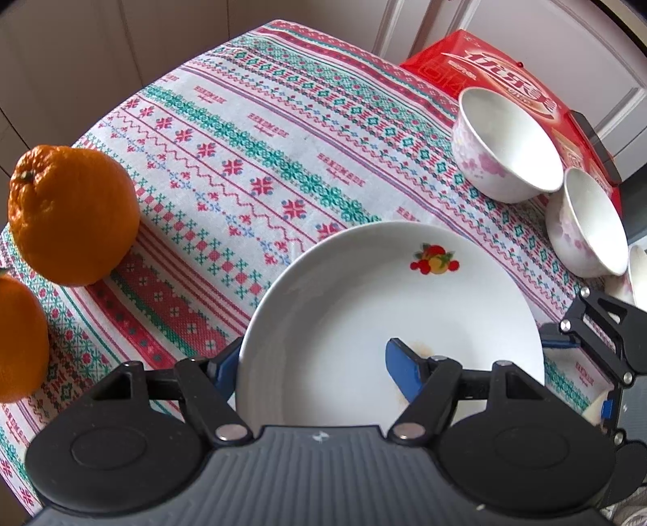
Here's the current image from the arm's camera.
- camera proximity the red-and-green patterned tablecloth at pixel x=242, y=170 vs pixel x=200, y=405: Pixel x=200, y=405
- pixel x=146, y=176 camera depth: 0.187 m
- distance from camera to pixel x=300, y=343: 0.151 m
- real distance the red-and-green patterned tablecloth at pixel x=242, y=170 to pixel x=146, y=176: 0.074 m
